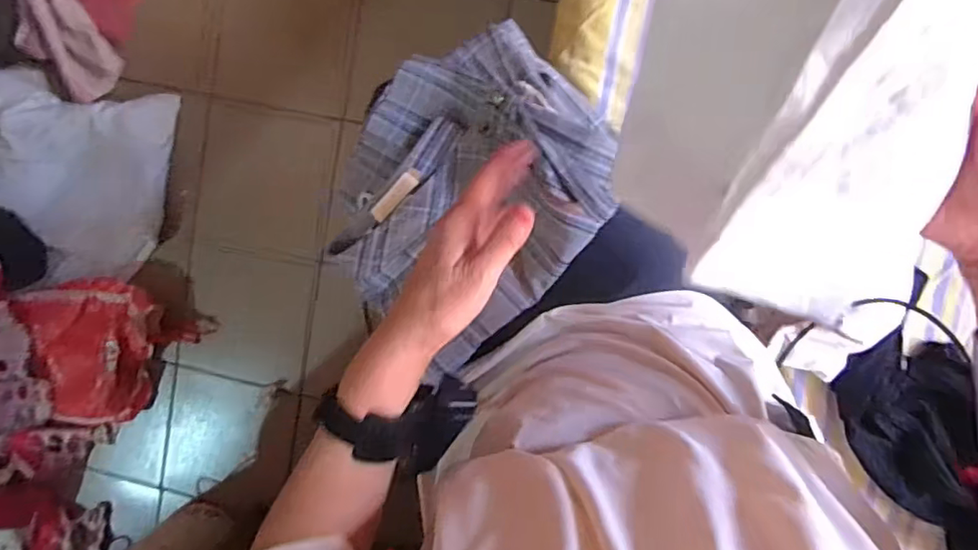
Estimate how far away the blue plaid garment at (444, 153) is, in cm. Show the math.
Opposite edges: (363, 309), (586, 99)
Real span ≈ 30.0 cm
Apparent span = √((586 − 363)² + (309 − 99)²) = 306 px
Focal length ≈ 560 px
Distance from the camera = focal length × real span ÷ apparent span = 560 × 30.0 ÷ 306 = 54.9 cm
